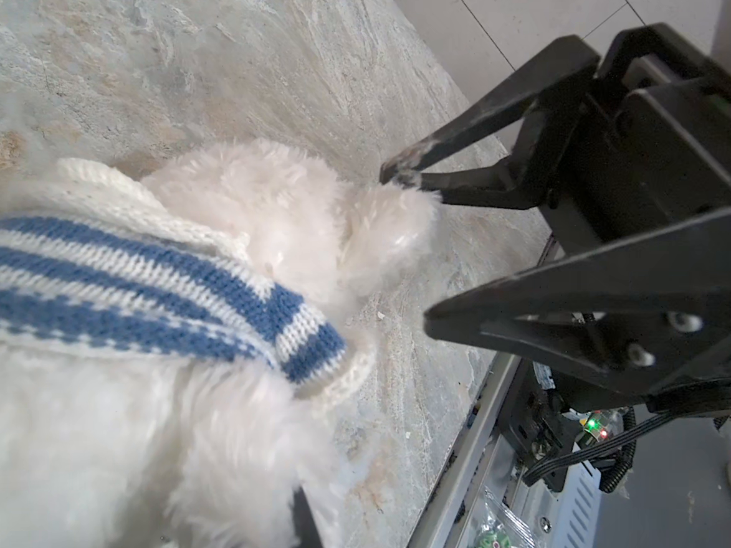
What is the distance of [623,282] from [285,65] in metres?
0.346

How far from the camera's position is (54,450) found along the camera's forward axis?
6.0 cm

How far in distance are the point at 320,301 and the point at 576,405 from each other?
0.359m

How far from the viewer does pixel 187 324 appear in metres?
0.083

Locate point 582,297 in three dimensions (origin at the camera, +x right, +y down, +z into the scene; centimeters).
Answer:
(5.7, 0.6, 13.3)

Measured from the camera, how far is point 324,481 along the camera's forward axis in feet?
0.322

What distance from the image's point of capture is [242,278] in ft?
0.333

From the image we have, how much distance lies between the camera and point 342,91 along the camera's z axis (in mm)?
428

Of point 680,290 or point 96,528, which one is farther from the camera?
point 680,290

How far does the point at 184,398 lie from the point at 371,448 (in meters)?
0.225

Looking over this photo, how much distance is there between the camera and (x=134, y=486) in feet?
0.227

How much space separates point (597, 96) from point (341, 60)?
0.333 meters

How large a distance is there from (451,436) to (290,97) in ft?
0.971

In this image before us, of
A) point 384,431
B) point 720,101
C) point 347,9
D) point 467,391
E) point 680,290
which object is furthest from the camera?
point 347,9

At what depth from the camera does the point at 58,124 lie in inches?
8.46

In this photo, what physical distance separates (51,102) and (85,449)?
24.5 centimetres

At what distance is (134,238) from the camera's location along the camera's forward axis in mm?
91

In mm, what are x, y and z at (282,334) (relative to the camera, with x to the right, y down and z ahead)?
(-23, 15, 109)

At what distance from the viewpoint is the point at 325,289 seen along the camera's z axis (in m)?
0.143

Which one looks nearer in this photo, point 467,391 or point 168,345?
point 168,345

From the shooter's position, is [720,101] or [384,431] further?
[384,431]

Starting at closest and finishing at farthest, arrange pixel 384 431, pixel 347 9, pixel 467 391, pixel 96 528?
1. pixel 96 528
2. pixel 384 431
3. pixel 467 391
4. pixel 347 9

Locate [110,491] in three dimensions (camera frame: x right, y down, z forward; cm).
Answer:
(-4.5, 3.6, 6.6)
